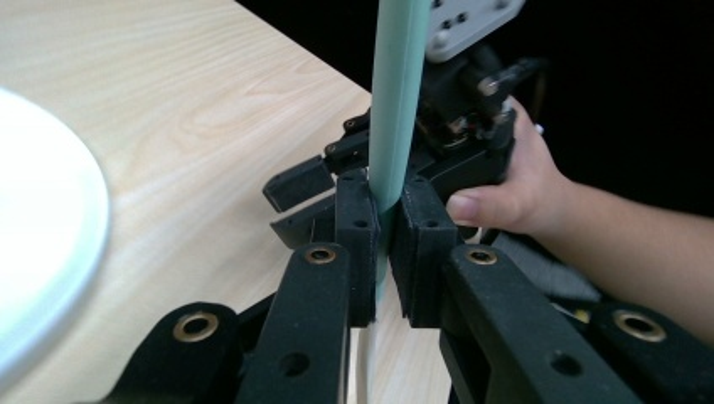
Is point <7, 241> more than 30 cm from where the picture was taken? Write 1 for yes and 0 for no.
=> 0
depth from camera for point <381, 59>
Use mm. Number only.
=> 76
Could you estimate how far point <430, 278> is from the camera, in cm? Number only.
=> 8.5
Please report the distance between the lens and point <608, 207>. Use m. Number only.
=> 0.257
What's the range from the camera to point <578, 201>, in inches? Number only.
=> 9.8
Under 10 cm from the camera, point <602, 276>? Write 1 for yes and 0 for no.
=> 0
